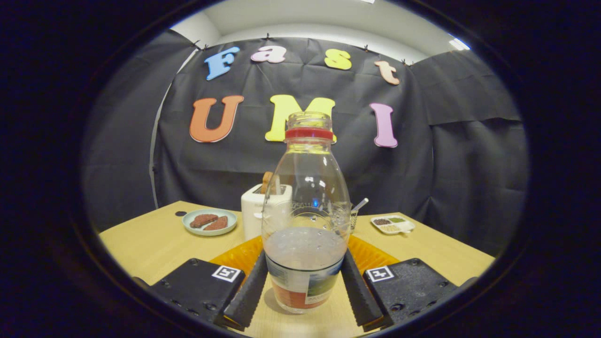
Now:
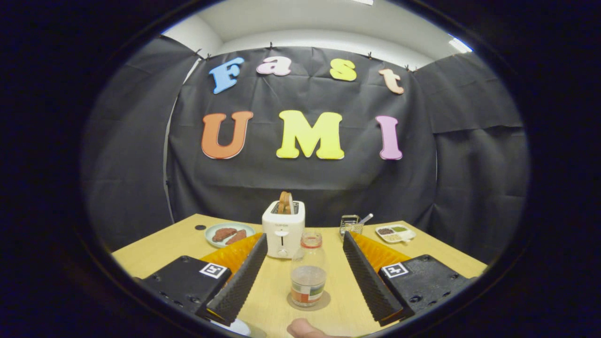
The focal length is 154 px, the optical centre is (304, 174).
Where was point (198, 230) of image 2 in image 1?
[178, 216]
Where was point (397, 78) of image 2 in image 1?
[393, 70]
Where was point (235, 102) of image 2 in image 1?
[226, 87]
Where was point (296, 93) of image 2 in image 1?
[288, 79]
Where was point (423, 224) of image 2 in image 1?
[420, 216]
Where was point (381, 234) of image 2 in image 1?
[377, 225]
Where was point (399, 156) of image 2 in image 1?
[394, 143]
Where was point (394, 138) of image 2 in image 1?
[389, 126]
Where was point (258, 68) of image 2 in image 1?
[252, 56]
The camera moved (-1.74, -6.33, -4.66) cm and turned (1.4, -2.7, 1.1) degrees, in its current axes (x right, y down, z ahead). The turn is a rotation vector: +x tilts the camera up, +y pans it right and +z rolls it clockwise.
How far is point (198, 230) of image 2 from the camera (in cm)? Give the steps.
In image 1: (178, 216)
Lens distortion: too large to triangulate
Depth ≈ 46.9 cm
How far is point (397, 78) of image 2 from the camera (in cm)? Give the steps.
In image 1: (393, 70)
Lens distortion: too large to triangulate
Depth ≈ 79.4 cm
